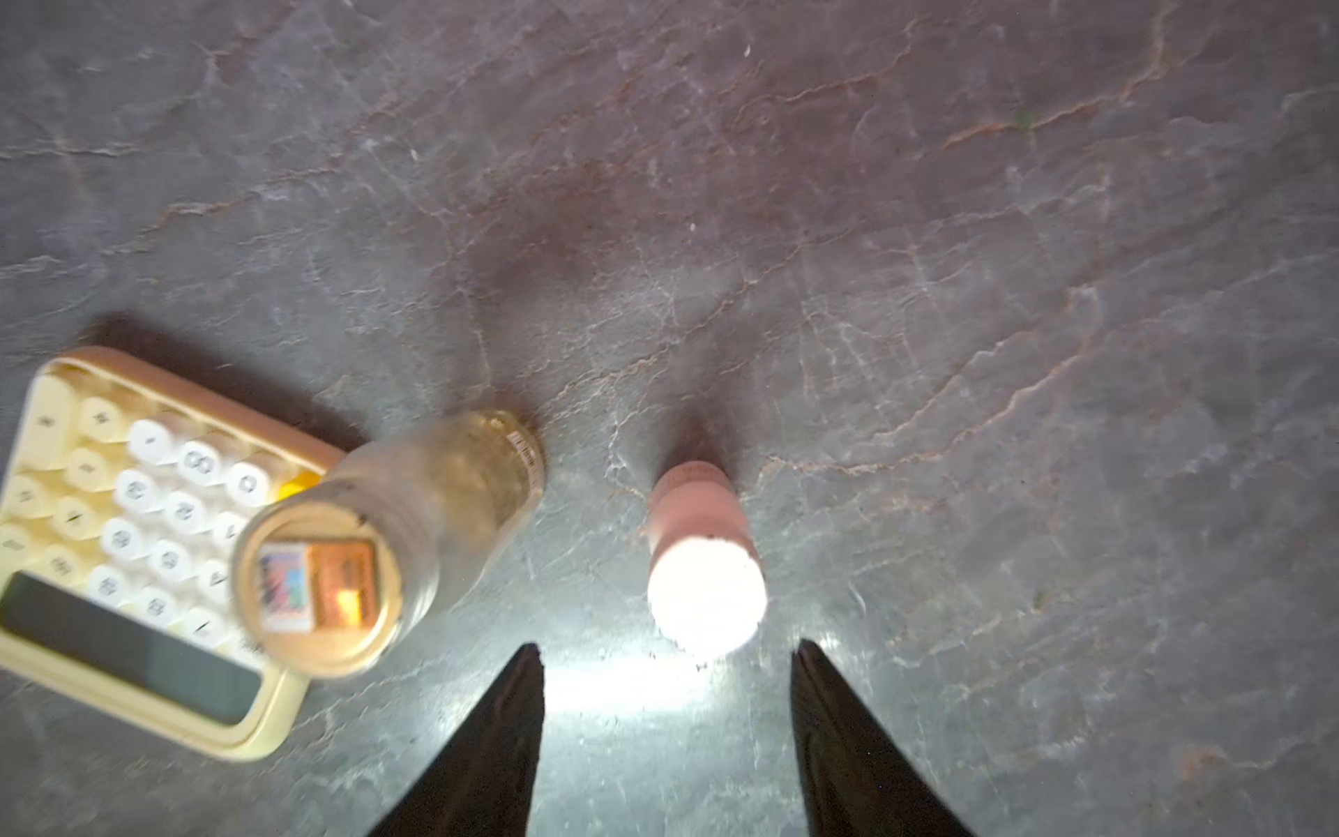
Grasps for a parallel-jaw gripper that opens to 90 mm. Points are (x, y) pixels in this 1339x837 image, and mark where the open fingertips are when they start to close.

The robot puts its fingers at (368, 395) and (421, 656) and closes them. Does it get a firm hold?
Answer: Yes

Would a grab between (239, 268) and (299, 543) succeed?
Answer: No

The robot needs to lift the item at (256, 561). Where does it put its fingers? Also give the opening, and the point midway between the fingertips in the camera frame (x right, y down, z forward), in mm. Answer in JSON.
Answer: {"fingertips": [[328, 416], [474, 633]], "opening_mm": 68, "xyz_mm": [-71, 31, 130]}

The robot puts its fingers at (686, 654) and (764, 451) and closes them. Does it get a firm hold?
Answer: Yes

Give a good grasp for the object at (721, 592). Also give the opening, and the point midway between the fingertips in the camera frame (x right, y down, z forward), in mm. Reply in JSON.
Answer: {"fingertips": [[620, 558], [782, 532]], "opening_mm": 53, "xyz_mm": [13, 42, 153]}

